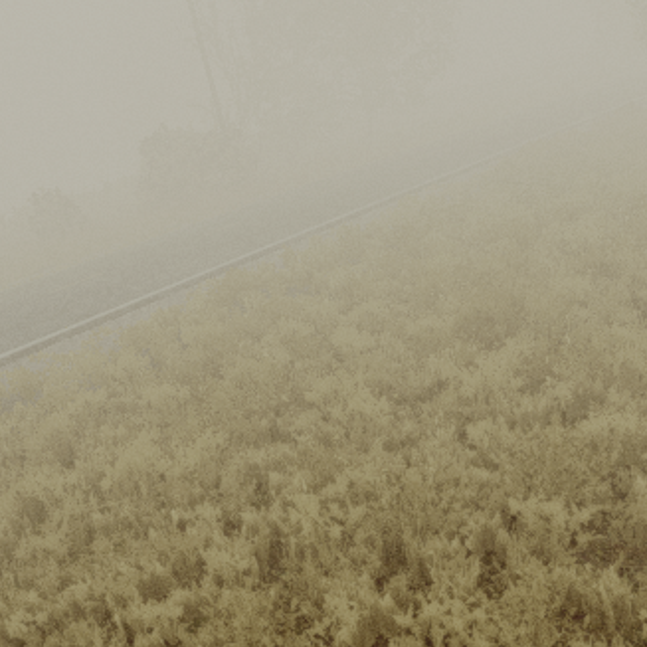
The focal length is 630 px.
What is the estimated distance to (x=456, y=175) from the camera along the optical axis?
21.2 m

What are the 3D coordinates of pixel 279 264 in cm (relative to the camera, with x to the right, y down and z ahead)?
(-104, -128, 1469)

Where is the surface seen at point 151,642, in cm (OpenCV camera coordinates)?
(-119, 221, 405)

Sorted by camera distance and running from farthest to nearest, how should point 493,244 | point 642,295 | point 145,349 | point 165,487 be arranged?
point 493,244, point 145,349, point 642,295, point 165,487

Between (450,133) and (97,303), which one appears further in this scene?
(450,133)

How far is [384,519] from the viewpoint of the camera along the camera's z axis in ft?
15.9

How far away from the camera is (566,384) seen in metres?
6.30

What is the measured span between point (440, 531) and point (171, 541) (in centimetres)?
211

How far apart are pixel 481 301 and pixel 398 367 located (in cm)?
136

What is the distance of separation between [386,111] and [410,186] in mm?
31538

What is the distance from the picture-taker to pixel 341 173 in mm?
27828

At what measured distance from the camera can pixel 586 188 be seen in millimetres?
14203

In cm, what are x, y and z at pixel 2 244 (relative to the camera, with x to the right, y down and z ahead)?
(-1458, -354, 2818)

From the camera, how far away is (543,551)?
4.48 m

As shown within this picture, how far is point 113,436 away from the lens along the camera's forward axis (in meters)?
7.17

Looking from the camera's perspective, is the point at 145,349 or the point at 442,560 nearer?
the point at 442,560

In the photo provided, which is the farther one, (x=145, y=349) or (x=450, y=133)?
(x=450, y=133)

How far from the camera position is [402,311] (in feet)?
31.9

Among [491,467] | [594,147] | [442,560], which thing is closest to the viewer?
[442,560]
